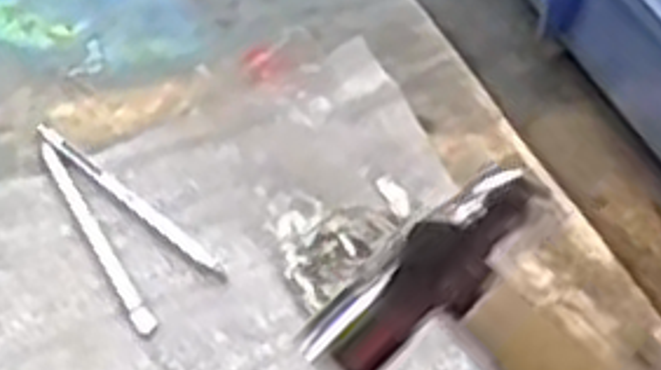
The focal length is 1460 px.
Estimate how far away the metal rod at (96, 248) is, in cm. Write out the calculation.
Edges: (39, 143), (151, 336)
Physical span ≈ 8.0 cm
Apparent span = √((151 - 39)² + (336 - 143)²) = 223 px
Distance from the camera = focal length · physical span / apparent span = 1460 · 8.0 / 223 = 52.4 cm
